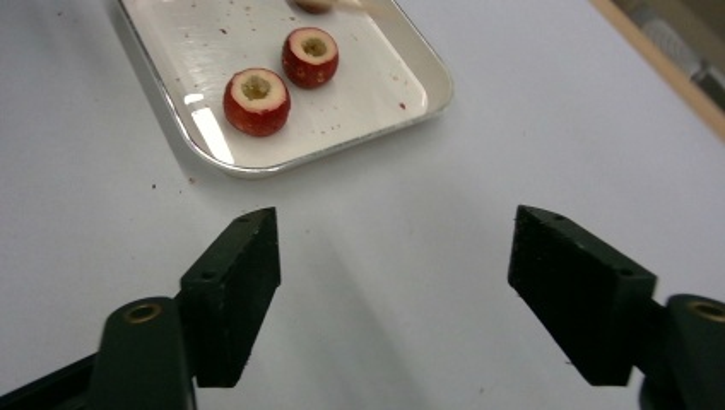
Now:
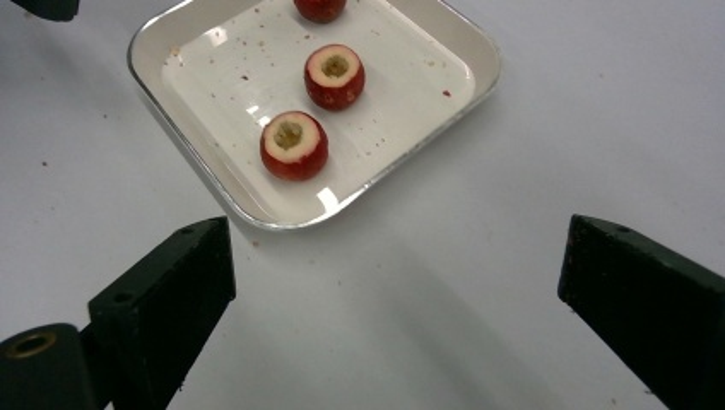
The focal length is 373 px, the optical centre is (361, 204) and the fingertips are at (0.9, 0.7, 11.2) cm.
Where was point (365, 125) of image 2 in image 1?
[326, 108]
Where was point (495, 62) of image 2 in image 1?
[447, 92]
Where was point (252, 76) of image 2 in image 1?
[231, 32]
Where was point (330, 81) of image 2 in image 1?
[307, 57]
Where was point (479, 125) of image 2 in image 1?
[423, 139]
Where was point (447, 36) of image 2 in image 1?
[413, 61]
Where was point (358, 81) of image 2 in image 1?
[331, 66]
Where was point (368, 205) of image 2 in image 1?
[310, 176]
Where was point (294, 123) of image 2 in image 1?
[264, 80]
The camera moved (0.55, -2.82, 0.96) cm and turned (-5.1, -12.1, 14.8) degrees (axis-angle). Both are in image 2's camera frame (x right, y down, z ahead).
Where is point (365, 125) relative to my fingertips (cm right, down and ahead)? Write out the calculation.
In image 1: (326, 108)
Lens distortion: small
Without the rotation = (326, 108) rotated by (5.1, 12.1, -14.8) degrees = (376, 75)
Disparity in y = 75 − 125 = -50 px
Pixels from centre = 75 − 204 = -129 px
Depth = (focal length × move down − pixels from centre × move ahead) ÷ disparity = (373 × (-2.82) − (-129) × 0.96) ÷ (-50) = (-1051.86 − (-123.84)) ÷ (-50) = -928.02 ÷ (-50) = 18.6 cm
Right of the camera = (x − centre x) × depth ÷ focal length = (365 − 361) × 18.6 ÷ 373 = 0.2 cm
Down from the camera = (y − centre y) × depth ÷ focal length = (125 − 204) × 18.6 ÷ 373 = -3.9 cm
From the fingertips = (right, down, depth) − fingertips = (0.2, -3.9, 18.6) − (0.9, 0.7, 11.2) = (-0.7, -4.6, 7.4) cm
Between the fingers? no
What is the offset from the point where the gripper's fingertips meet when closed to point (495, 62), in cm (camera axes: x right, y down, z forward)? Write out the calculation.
In image 1: (447, 92)
Lens distortion: small
Without the rotation = (447, 92) rotated by (5.1, 12.1, -14.8) degrees = (499, 15)
Disparity in y = 15 − 62 = -47 px
Pixels from centre = 15 − 204 = -189 px
Depth = (focal length × move down − pixels from centre × move ahead) ÷ disparity = (373 × (-2.82) − (-189) × 0.96) ÷ (-47) = (-1051.86 − (-181.44)) ÷ (-47) = -870.42 ÷ (-47) = 18.5 cm
Right of the camera = (x − centre x) × depth ÷ focal length = (495 − 361) × 18.5 ÷ 373 = 6.6 cm
Down from the camera = (y − centre y) × depth ÷ focal length = (62 − 204) × 18.5 ÷ 373 = -7.0 cm
From the fingertips = (right, down, depth) − fingertips = (6.6, -7.0, 18.5) − (0.9, 0.7, 11.2) = (5.7, -7.7, 7.3) cm
Between the fingers? no
